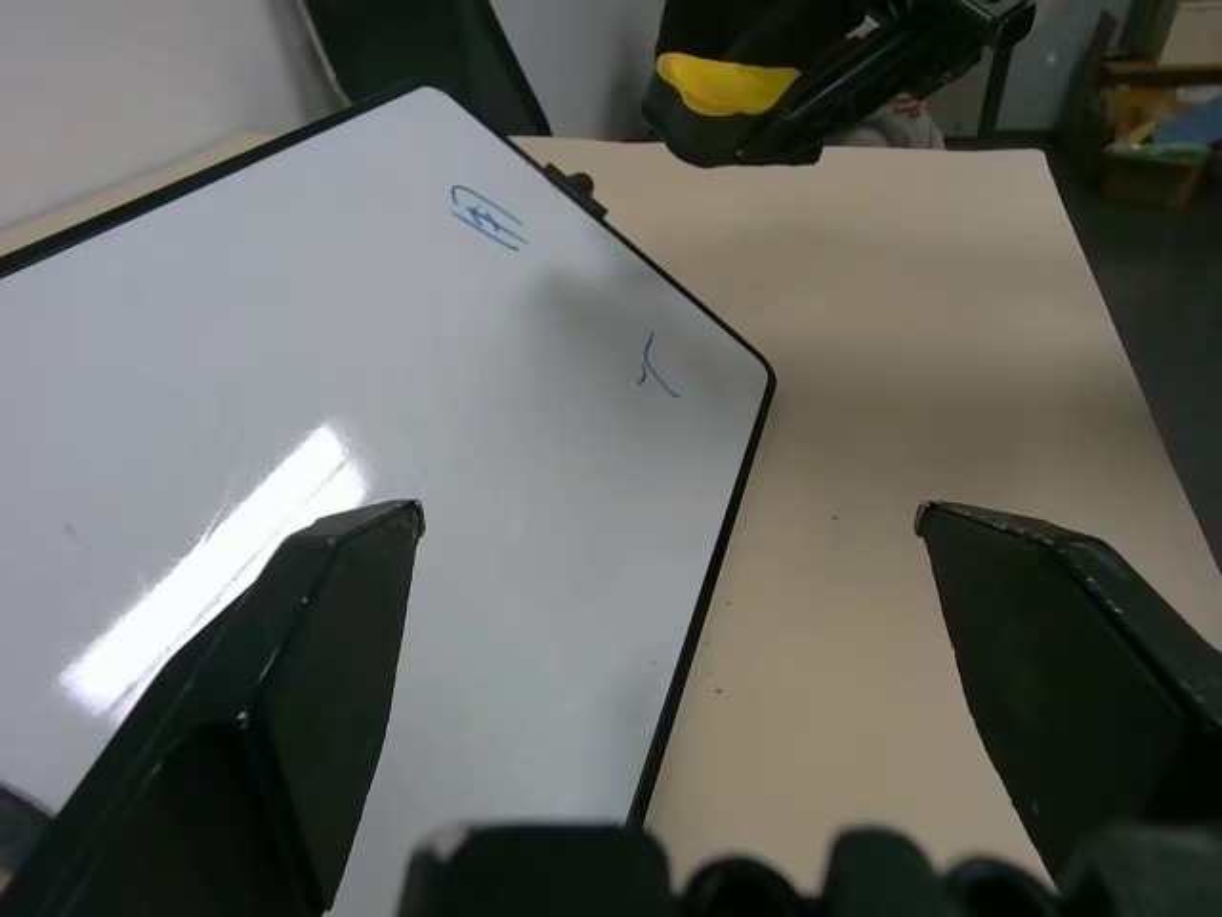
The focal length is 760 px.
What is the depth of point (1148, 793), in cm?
6.2
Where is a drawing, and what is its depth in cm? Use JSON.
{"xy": [478, 211], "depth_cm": 28.4}
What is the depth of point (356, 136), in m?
0.263
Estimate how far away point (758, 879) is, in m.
0.060
